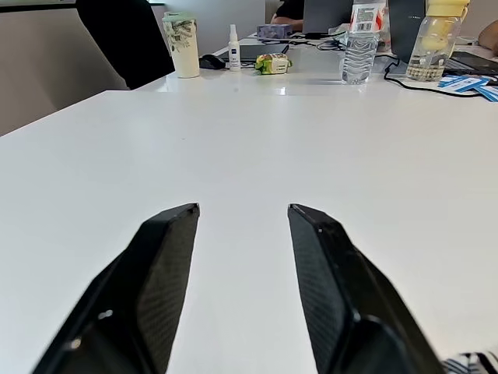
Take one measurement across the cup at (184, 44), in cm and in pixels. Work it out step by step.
Real span ≈ 7.8 cm
Endpoints: (169, 46), (197, 43)
Apparent span = √((197 − 169)² + (46 − 43)²) = 28 px
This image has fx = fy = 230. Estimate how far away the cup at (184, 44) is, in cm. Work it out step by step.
Depth = focal length × real span / apparent span = 230 × 7.8 / 28 = 64.1 cm
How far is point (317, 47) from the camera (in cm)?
100.1
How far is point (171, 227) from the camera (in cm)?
7.2
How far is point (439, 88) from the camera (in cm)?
53.1
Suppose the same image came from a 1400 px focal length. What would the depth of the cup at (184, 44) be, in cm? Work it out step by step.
Depth = focal length × real span / apparent span = 1400 × 7.8 / 28 = 390.0 cm
